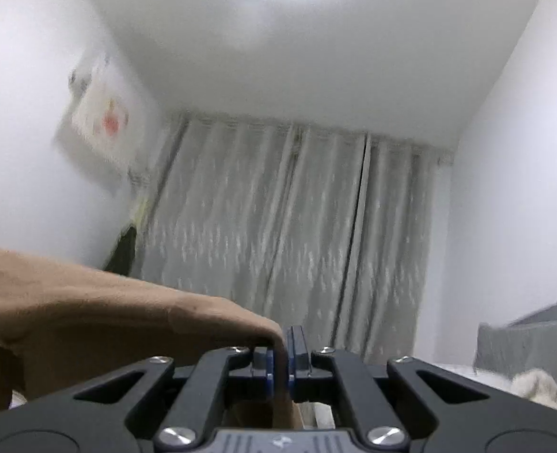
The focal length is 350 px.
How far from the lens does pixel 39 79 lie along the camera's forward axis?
67.81 inches

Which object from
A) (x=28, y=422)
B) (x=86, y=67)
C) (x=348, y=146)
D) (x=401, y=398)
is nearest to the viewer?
(x=28, y=422)

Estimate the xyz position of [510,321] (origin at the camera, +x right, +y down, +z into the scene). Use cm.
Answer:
(108.9, 43.0, 135.7)

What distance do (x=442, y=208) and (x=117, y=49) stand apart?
9.705 ft

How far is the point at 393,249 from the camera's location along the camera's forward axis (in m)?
2.648

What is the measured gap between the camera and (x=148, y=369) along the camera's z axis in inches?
3.14

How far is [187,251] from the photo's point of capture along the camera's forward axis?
284.9cm

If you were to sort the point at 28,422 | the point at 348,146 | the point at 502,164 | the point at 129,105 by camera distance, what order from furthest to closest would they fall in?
1. the point at 348,146
2. the point at 129,105
3. the point at 502,164
4. the point at 28,422

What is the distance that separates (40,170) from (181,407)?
8.040 feet

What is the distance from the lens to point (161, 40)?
2347 mm

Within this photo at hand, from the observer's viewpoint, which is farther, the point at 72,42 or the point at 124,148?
the point at 124,148

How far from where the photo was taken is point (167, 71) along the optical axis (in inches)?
105.67

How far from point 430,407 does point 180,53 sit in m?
2.892

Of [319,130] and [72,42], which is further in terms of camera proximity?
[319,130]

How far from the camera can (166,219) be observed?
297.1 centimetres

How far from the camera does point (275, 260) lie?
2718 millimetres

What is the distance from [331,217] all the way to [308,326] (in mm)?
862

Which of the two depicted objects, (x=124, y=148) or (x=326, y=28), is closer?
(x=326, y=28)

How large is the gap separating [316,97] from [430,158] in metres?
1.127

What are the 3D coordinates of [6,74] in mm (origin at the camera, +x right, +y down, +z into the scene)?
(-1565, -906, 1457)

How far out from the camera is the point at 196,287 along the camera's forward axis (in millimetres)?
2731

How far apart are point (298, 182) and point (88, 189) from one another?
1694 millimetres

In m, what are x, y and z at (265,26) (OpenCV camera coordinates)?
(-0.091, -1.331, 2.096)
